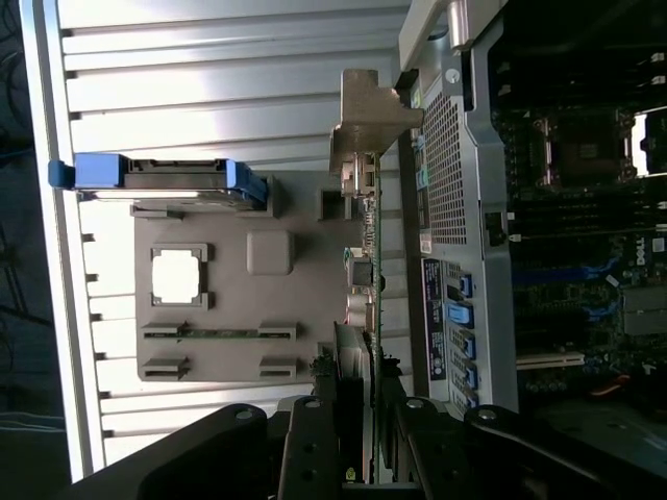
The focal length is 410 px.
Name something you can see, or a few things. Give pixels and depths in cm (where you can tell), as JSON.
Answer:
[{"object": "silver bracket", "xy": [367, 115], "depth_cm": 12.5}, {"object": "tray", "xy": [302, 313], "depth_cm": 40.5}, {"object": "ribbed metal table", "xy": [208, 63], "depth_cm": 39.7}, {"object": "board", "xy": [563, 208], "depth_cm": 38.9}, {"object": "gpu", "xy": [373, 266]}]

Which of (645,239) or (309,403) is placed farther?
(645,239)

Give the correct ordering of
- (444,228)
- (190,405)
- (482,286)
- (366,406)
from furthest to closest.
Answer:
(190,405), (444,228), (482,286), (366,406)

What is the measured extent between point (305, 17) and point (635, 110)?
0.327 metres

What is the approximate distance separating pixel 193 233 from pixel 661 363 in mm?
477

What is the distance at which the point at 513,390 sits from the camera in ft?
0.803

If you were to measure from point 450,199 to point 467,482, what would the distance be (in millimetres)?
243

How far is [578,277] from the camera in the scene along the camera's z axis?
15.40 inches

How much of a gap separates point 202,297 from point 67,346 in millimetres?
152

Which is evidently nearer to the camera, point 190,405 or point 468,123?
point 468,123

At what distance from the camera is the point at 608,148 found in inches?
15.19

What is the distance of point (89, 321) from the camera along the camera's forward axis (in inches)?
16.08

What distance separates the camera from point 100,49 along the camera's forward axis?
1.304ft

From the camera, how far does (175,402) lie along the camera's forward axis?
1.361 ft

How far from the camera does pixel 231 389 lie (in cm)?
41.4

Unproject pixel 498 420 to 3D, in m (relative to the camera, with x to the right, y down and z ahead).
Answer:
(0.041, 0.040, 0.100)

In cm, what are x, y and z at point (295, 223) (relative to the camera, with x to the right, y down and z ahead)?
(-3.6, -3.1, 40.1)

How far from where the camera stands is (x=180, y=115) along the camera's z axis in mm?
400
